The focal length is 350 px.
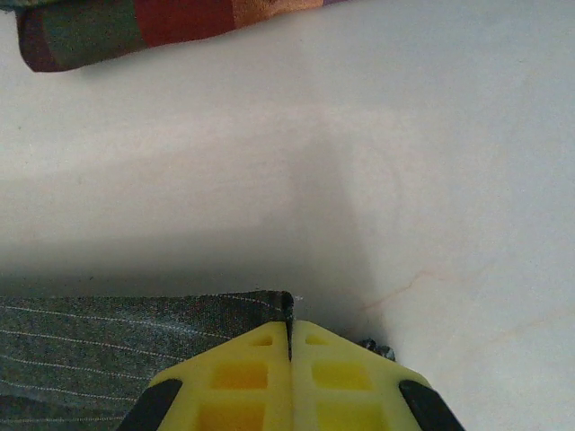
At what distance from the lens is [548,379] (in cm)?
15.3

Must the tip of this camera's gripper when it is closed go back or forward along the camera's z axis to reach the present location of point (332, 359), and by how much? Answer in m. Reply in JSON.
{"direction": "back", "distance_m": 0.022}

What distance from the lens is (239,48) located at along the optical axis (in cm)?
14.6

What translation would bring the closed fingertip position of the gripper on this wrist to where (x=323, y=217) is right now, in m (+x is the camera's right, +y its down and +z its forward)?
(0.015, -0.033, 0.058)

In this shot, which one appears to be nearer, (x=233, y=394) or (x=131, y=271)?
(x=233, y=394)

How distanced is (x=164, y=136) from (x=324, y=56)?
0.076 meters

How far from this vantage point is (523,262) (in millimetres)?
147

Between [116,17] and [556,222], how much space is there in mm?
189

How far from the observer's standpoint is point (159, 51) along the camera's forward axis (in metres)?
0.149

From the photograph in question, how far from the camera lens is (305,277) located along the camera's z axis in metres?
0.156

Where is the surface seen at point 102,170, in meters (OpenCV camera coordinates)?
(-0.082, -0.020, 0.158)

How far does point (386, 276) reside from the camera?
0.153 metres

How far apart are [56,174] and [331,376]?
0.154 meters

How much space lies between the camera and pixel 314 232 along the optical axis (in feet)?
0.503

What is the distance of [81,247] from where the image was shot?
0.164 meters

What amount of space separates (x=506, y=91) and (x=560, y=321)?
0.327 feet

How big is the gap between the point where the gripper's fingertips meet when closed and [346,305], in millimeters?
68

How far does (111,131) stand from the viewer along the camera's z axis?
155 millimetres

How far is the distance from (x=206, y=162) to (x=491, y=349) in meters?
0.149

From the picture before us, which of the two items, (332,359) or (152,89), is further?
(152,89)

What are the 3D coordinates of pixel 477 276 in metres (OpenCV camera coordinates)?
(0.082, 0.026, 0.150)

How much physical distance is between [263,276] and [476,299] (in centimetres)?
9.3

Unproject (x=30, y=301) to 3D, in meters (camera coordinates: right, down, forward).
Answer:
(-0.115, 0.039, 0.158)

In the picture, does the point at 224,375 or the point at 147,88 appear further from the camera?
the point at 147,88

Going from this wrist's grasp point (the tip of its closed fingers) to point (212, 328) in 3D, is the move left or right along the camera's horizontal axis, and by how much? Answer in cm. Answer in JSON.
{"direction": "left", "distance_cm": 3.2}
